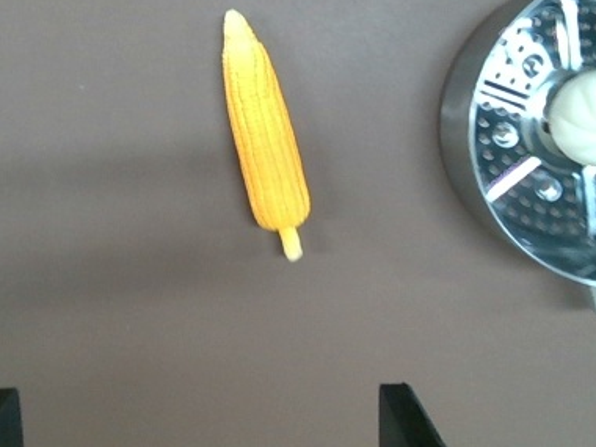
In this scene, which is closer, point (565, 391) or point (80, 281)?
point (80, 281)

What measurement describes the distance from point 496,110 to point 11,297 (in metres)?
0.45

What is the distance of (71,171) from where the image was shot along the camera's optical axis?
0.51 meters

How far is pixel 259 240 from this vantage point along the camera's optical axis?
53.3 cm

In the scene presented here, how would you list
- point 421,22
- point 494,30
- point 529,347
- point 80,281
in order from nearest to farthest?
point 494,30 < point 421,22 < point 80,281 < point 529,347

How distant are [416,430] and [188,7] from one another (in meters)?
0.43

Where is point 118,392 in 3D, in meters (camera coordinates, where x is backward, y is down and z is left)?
(-0.558, 0.156, 0.166)

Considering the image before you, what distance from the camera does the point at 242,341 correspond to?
0.55 meters

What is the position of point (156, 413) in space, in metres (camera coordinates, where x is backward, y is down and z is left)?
(-0.565, 0.175, 0.132)

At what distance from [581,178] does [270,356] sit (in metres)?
0.31

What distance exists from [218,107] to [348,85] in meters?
0.11

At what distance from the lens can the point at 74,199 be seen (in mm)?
516

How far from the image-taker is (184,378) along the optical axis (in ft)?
1.83

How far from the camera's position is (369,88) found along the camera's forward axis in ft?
1.67

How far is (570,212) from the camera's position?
542mm

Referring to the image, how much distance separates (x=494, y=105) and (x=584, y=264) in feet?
0.48

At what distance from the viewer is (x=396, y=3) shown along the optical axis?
493 millimetres

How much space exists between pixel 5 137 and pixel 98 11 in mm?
135

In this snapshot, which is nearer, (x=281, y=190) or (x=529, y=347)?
(x=281, y=190)

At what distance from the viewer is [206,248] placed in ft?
1.75

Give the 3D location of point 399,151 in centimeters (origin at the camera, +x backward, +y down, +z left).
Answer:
(-52.2, -6.2, -8.5)

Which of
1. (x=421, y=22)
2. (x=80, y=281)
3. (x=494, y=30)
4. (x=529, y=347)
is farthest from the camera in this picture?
(x=529, y=347)
